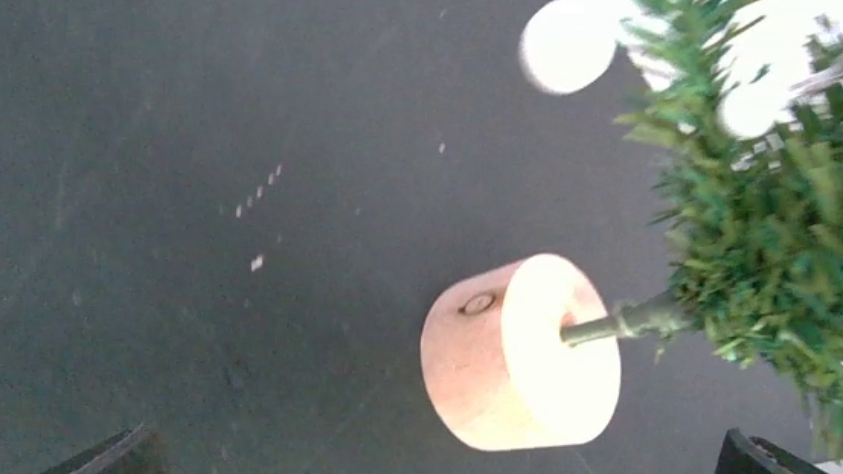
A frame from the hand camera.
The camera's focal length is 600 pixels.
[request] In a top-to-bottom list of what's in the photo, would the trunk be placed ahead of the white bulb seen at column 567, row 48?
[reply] no
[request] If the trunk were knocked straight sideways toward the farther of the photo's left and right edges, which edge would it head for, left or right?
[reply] left
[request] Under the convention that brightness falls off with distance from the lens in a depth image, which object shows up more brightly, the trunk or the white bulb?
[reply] the white bulb
